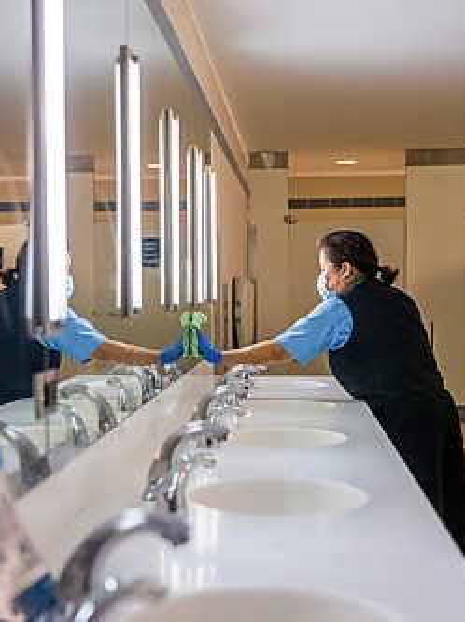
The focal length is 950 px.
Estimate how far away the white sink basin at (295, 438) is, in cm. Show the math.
Endpoints: (229, 437), (346, 437)
Real size ≈ 33.5 cm
Apparent size = 346 − 229 = 117 px
Distance = focal length × real size ÷ apparent size = 950 × 33.5 ÷ 117 = 272.0 cm
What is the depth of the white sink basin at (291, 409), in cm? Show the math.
Endpoints: (245, 408), (337, 407)
Real size ≈ 31.6 cm
Apparent size = √((337 − 245)² + (408 − 407)²) = 92 px
Distance = focal length × real size ÷ apparent size = 950 × 31.6 ÷ 92 = 326.3 cm
